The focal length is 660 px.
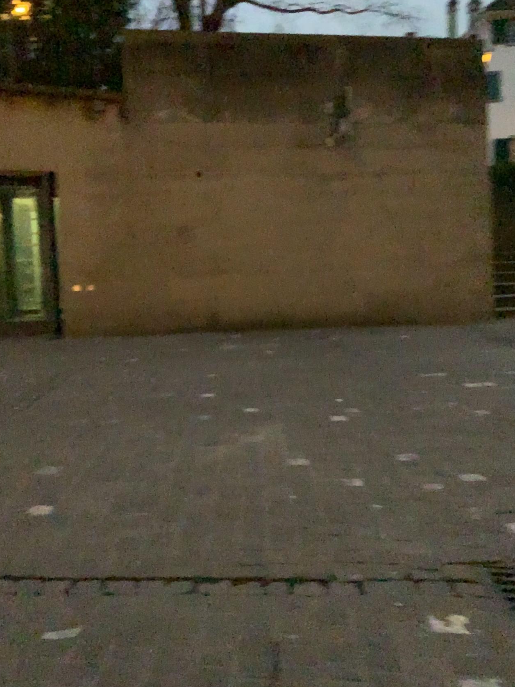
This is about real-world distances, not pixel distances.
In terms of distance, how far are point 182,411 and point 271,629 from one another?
2.51 m

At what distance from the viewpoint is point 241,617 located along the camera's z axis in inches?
78.2

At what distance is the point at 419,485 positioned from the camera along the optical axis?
303cm

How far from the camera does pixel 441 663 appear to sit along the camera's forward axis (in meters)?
1.73

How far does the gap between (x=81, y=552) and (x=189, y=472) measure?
2.90ft

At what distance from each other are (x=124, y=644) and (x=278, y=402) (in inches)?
110

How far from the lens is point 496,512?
2721 mm

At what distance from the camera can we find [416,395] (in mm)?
4582

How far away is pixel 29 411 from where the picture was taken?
437cm

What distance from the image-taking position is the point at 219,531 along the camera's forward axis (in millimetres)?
2607

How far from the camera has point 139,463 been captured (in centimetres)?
337

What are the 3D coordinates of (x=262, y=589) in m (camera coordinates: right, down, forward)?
(0.02, 0.80, 2.16)

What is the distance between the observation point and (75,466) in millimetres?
3322

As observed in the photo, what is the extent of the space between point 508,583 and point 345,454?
1.36 meters

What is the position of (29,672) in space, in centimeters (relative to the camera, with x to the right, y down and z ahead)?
(-58, 84, 171)

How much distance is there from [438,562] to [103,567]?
117 centimetres

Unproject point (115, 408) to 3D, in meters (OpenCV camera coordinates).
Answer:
(-0.95, 0.44, 4.42)
